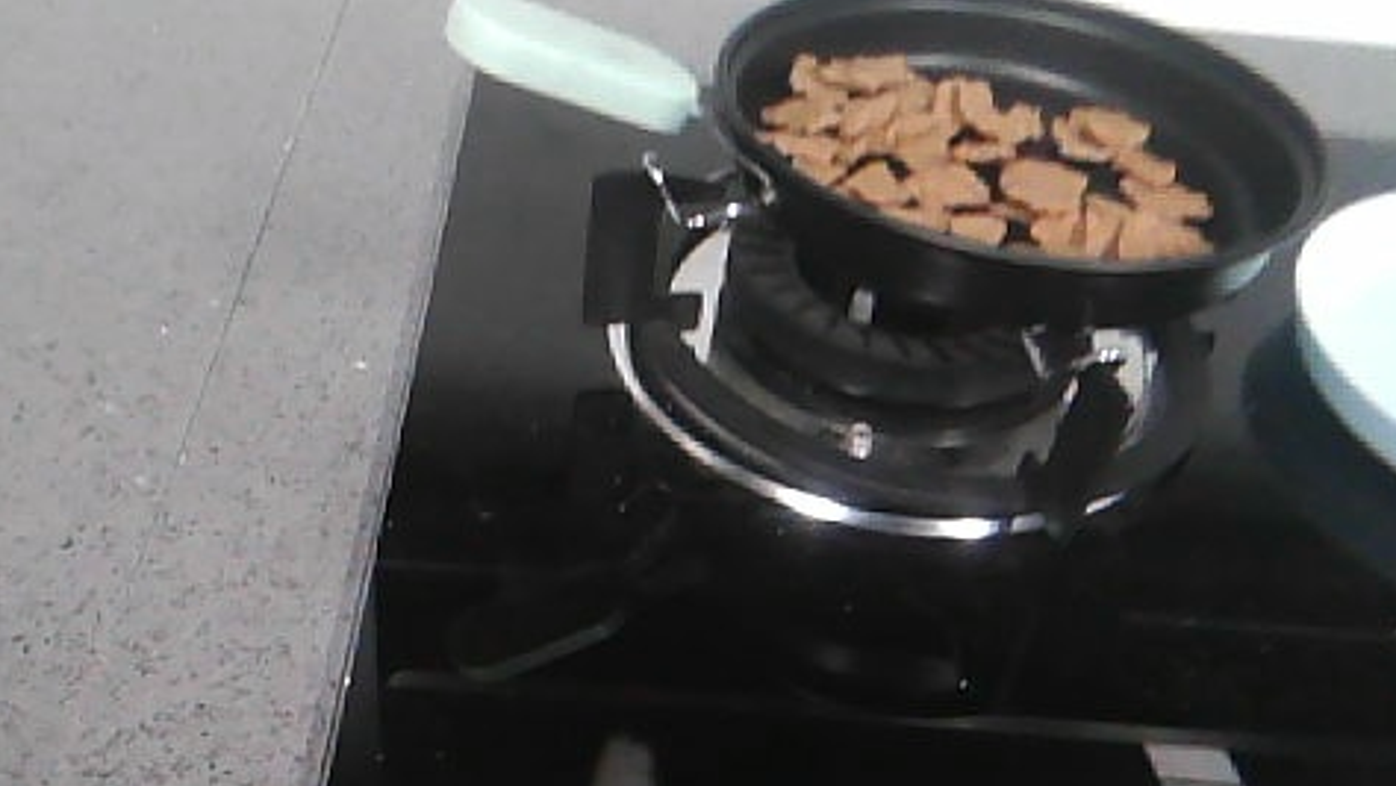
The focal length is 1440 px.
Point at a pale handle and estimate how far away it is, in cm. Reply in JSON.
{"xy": [569, 51], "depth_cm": 34.5}
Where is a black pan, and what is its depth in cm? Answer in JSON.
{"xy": [1017, 125], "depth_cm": 42.7}
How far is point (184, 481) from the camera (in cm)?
40.2
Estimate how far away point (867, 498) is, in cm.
39.3
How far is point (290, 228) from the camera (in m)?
0.50
